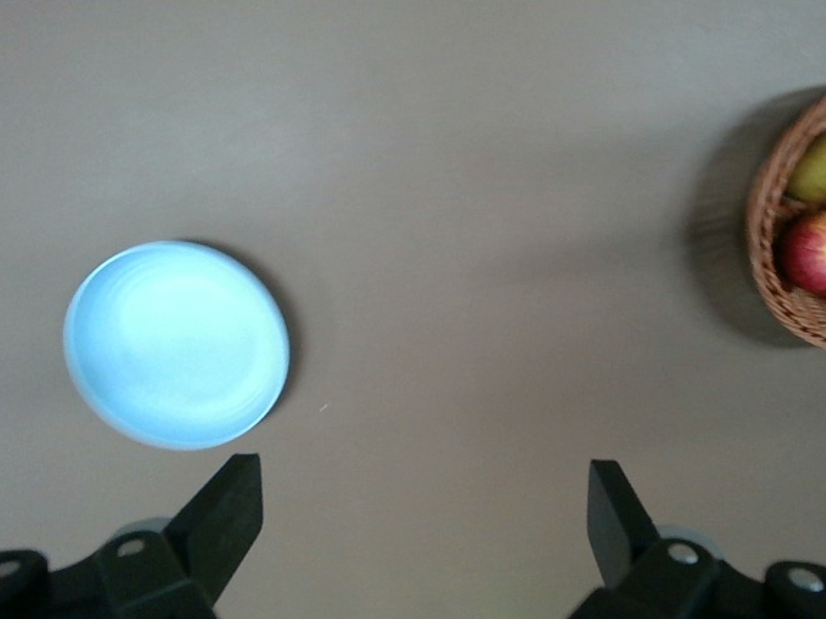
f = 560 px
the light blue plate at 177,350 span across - 0.198 m
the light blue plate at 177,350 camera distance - 0.526 m
